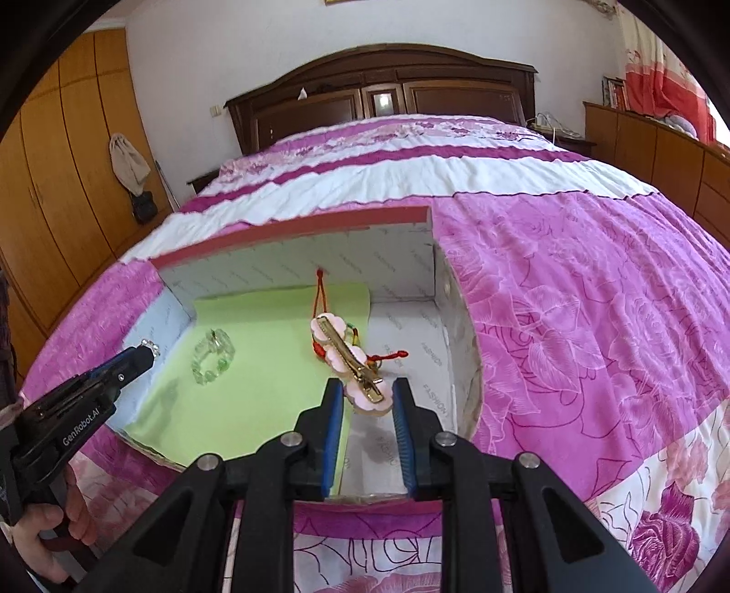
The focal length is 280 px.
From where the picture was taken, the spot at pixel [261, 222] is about 42.6 cm away.
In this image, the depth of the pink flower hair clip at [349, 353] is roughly 13.3 cm.
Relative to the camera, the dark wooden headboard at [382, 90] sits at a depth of 126.2 cm.
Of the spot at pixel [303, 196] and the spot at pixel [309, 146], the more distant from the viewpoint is the spot at pixel [309, 146].
